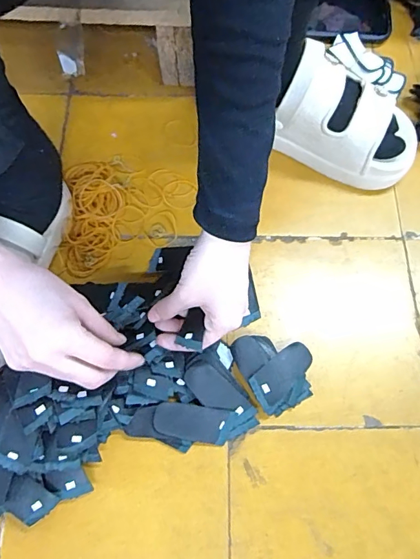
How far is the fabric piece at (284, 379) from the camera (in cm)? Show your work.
Edges: (254, 395), (312, 358)
Actual size ≈ 6.7 cm
Size in the image = √((312 - 254)² + (395 - 358)²) = 69 px
Focal length ≈ 430 px
Depth = focal length · actual size / size in the image = 430 · 6.7 / 69 = 41.8 cm
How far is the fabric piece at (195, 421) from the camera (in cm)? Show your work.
Edges: (153, 415), (229, 431)
Actual size ≈ 7.3 cm
Size in the image = √((229 - 153)² + (431 - 415)²) = 78 px
Depth = focal length · actual size / size in the image = 430 · 7.3 / 78 = 40.2 cm
